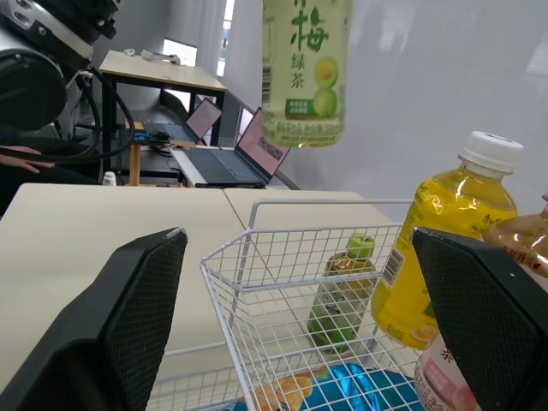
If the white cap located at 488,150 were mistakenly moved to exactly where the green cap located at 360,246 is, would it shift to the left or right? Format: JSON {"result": "left"}
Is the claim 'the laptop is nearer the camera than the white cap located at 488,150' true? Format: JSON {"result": "no"}
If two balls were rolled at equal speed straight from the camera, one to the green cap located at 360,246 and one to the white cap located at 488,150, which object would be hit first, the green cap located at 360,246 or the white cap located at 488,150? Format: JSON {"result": "the white cap"}
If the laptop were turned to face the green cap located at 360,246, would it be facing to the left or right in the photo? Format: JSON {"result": "right"}
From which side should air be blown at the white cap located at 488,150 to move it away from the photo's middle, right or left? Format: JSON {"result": "left"}
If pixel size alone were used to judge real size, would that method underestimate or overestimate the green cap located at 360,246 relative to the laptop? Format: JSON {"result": "overestimate"}
